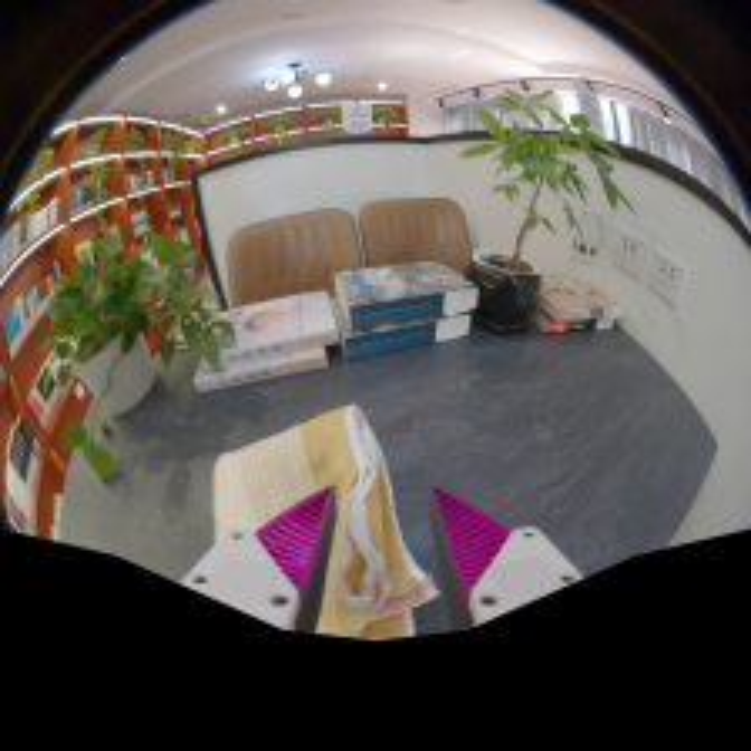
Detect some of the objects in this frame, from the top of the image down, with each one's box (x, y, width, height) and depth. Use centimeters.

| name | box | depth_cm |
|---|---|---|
| brown leather chair | [359, 198, 114, 77] | 93.3 |
| brown leather chair | [228, 208, 134, 97] | 81.5 |
| black plant pot | [466, 262, 74, 70] | 43.1 |
| white book | [218, 292, 121, 73] | 44.6 |
| white book | [194, 349, 135, 43] | 41.9 |

